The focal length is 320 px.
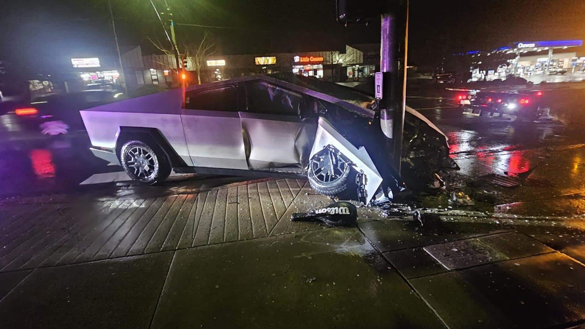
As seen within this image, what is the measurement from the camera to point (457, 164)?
19.9 feet

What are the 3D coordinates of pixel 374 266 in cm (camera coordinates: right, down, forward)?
(76, 94, 300)

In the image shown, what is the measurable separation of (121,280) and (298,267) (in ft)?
5.31

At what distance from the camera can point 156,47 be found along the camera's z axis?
36.4m

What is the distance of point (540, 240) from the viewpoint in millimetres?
3330

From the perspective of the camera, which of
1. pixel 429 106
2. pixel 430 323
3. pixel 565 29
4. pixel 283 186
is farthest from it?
pixel 565 29

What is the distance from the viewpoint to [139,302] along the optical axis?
2.65 m

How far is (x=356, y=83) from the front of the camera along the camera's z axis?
3225 cm

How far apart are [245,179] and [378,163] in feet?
8.35

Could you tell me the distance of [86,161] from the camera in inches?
297

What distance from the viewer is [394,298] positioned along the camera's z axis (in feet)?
8.38

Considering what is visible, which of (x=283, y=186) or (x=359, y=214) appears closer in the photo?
(x=359, y=214)

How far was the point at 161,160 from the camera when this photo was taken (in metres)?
5.32

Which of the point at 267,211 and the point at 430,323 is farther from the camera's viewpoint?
the point at 267,211

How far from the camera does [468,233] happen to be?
139 inches

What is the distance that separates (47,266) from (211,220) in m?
1.70

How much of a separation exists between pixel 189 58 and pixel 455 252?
36986 mm

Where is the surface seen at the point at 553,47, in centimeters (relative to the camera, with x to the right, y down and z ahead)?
(2989, -1345, 3709)

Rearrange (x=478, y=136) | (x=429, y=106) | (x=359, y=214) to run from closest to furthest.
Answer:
(x=359, y=214) < (x=478, y=136) < (x=429, y=106)

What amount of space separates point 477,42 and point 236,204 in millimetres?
38969

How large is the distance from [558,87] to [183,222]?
3204 centimetres

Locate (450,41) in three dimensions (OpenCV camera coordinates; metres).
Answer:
(16.73, -13.08, 34.38)

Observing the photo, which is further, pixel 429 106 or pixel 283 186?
pixel 429 106
